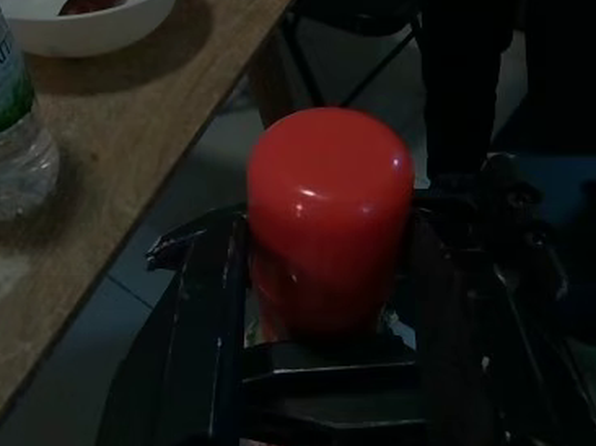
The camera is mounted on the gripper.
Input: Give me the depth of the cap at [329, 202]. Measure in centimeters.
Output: ~9.8 cm
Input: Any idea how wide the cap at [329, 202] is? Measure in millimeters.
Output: ~25 mm
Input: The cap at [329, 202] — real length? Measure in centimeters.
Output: ~4.1 cm
